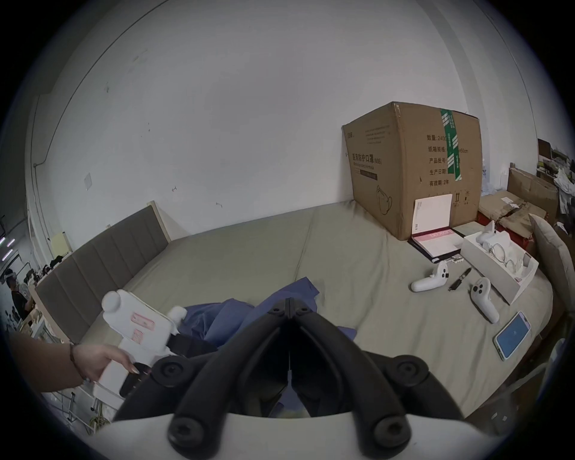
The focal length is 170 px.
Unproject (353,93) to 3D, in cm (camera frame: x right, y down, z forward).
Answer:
(42.8, -88.2, 80.7)

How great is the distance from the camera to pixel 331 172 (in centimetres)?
104.3

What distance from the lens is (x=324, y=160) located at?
1010 mm

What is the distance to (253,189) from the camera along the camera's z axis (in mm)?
1095

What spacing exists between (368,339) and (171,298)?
0.668 m

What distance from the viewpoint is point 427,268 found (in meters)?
0.389

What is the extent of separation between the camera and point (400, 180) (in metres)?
0.482

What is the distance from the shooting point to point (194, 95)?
0.803 metres

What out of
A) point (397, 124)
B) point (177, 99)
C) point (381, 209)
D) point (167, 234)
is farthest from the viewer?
point (167, 234)

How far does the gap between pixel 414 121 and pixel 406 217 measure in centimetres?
34.1

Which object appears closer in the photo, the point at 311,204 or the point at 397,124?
the point at 397,124

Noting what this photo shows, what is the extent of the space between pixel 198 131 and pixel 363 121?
1.005m

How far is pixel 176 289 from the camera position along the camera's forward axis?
1.895 feet

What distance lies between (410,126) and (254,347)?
0.650 metres

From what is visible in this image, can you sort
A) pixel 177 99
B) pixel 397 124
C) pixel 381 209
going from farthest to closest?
1. pixel 177 99
2. pixel 381 209
3. pixel 397 124

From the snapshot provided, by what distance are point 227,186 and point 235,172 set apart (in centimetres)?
11.6

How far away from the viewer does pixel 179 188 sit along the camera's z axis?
42.60 inches

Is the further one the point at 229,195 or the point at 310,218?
the point at 229,195

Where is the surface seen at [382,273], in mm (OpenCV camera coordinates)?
(278, 126, 436)

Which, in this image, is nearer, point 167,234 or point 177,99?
point 177,99

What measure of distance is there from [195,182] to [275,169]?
0.586 metres

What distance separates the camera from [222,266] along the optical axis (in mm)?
671

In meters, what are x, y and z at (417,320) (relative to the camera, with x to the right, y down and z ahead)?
(0.288, 0.202, 0.270)
